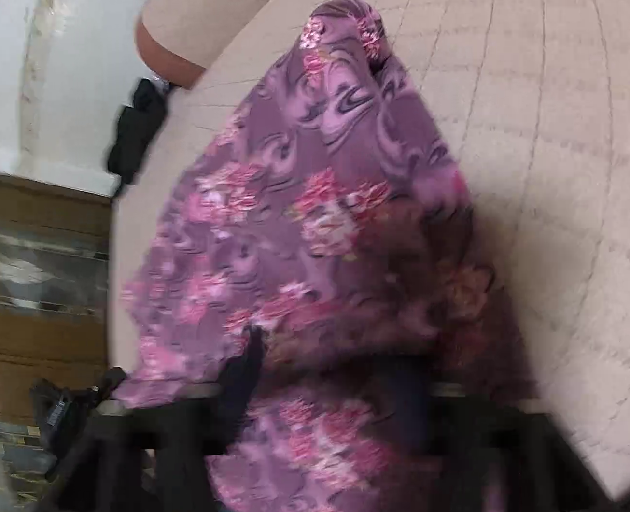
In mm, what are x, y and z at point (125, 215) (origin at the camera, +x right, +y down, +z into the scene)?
(-526, -110, 696)

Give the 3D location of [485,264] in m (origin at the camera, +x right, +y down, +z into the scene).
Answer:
(0.067, 0.003, 0.103)

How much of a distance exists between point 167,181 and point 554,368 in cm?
50.7

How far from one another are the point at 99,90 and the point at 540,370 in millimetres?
1230

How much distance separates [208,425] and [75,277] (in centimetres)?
134.7

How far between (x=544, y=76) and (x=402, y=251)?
0.374ft

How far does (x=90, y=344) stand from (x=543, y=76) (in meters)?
1.410

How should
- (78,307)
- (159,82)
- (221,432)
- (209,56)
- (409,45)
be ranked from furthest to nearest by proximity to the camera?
(78,307) > (159,82) > (209,56) > (409,45) > (221,432)

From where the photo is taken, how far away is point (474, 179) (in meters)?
0.113

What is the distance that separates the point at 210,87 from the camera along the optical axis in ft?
1.355

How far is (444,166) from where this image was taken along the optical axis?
0.114m

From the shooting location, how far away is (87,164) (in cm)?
103.6

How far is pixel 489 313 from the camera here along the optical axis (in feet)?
0.322

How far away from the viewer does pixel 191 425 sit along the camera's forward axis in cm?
6.3

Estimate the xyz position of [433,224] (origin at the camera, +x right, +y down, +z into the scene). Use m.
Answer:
(0.047, -0.012, 0.112)

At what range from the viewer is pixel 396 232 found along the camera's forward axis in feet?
0.368

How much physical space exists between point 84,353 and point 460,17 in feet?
4.612

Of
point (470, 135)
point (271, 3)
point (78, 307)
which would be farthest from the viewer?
point (78, 307)

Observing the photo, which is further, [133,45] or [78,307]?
[78,307]

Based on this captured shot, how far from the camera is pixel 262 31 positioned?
32.9 centimetres

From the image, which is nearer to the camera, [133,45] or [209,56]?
[209,56]

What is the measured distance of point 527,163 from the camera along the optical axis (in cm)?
9.6

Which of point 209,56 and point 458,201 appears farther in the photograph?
point 209,56
